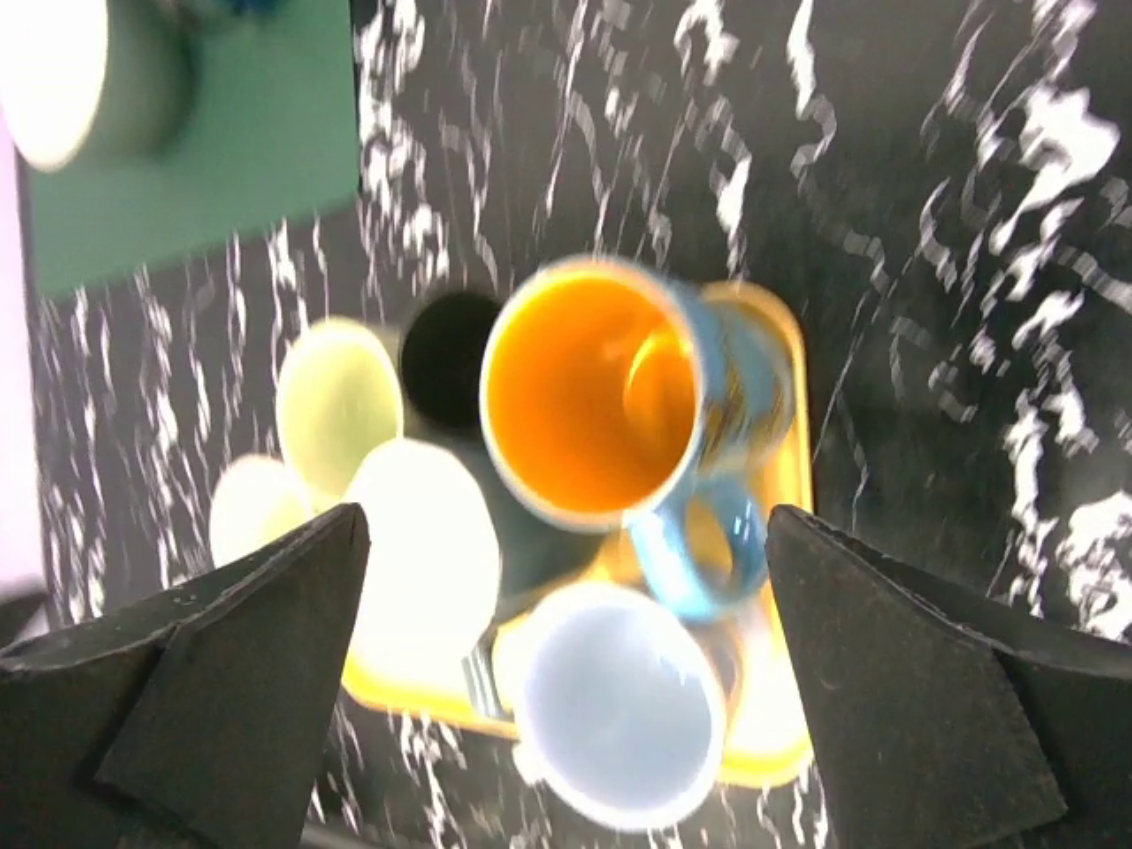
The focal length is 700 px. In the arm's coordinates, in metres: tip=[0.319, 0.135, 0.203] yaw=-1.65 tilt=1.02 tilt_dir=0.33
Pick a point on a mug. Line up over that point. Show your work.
Mug: pixel (634, 397)
Where the gripper would land: (792, 484)
Gap right in the picture: about -0.072 m
Gap up in the picture: about 0.040 m
Picture right, in the arm's axes = (cos(yaw), sin(yaw)) = (cos(-1.65), sin(-1.65)) = (-0.079, -0.997)
Picture up, in the arm's axes = (-sin(yaw), cos(yaw)) = (0.997, -0.079)
Move = gap right * picture right + gap up * picture up = -0.072 * (-0.079, -0.997) + 0.040 * (0.997, -0.079) = (0.046, 0.069) m
Target = tip + move = (0.319, 0.135) + (0.046, 0.069) = (0.365, 0.204) m
Distance to move = sqrt(0.046^2 + 0.069^2) = 0.083 m
Lined up to begin with (within 0.02 m)? 0.083 >= 0.02, so no
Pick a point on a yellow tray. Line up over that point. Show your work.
Yellow tray: pixel (768, 741)
Where the gripper would land: (792, 484)
Gap right in the picture: about -0.015 m
Gap up in the picture: about -0.118 m
Picture right, in the arm's axes = (cos(yaw), sin(yaw)) = (cos(-1.65), sin(-1.65)) = (-0.079, -0.997)
Picture up, in the arm's axes = (-sin(yaw), cos(yaw)) = (0.997, -0.079)
Move = gap right * picture right + gap up * picture up = -0.015 * (-0.079, -0.997) + (-0.118) * (0.997, -0.079) = (-0.116, 0.024) m
Target = tip + move = (0.319, 0.135) + (-0.116, 0.024) = (0.203, 0.159) m
Distance to move = sqrt((-0.116)^2 + 0.024^2) = 0.118 m
Lined up to begin with (within 0.02 m)? 0.118 >= 0.02, so no
